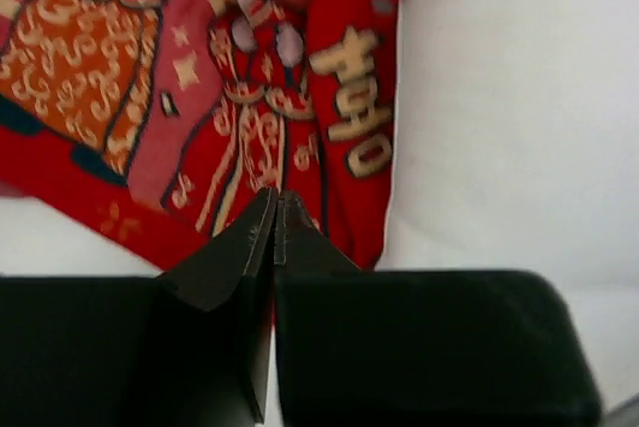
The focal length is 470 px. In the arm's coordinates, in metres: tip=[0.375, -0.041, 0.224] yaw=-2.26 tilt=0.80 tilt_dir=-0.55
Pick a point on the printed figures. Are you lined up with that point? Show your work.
Printed figures: at (150, 57)
Where the gripper would land if lowered straight down: (323, 150)
Gap right in the image ~ -0.118 m
Gap up in the image ~ 0.063 m
Image right, in the arm's axes = (cos(yaw), sin(yaw)) = (cos(-2.26), sin(-2.26)) = (-0.636, -0.772)
Image up, in the arm's axes = (-sin(yaw), cos(yaw)) = (0.772, -0.636)
Move = gap right * image right + gap up * image up = -0.118 * (-0.636, -0.772) + 0.063 * (0.772, -0.636) = (0.124, 0.051) m
Target = tip + move = (0.375, -0.041) + (0.124, 0.051) = (0.499, 0.010) m
Distance to move = sqrt(0.124**2 + 0.051**2) = 0.134 m
Lined up (within 0.02 m)? 0.134 >= 0.02, so no
